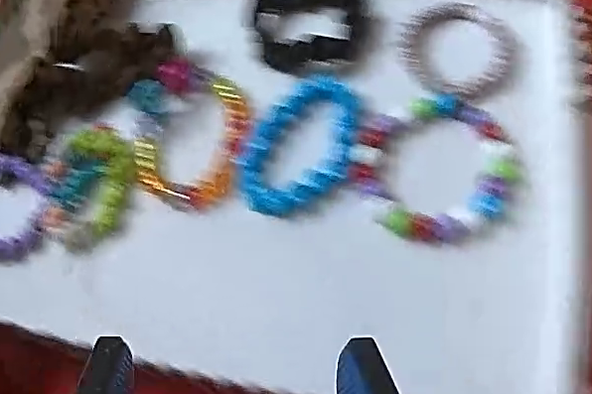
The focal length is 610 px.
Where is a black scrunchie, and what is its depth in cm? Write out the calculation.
Pixel: (288, 54)
Edges: (257, 38), (367, 16)
Size in the image = √((367 - 257)² + (38 - 16)²) = 112 px
True size ≈ 5.7 cm
Distance = focal length × true size / size in the image = 610 × 5.7 / 112 = 31.0 cm
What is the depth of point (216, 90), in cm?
29.9
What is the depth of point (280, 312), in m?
0.232
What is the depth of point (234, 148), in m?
0.278
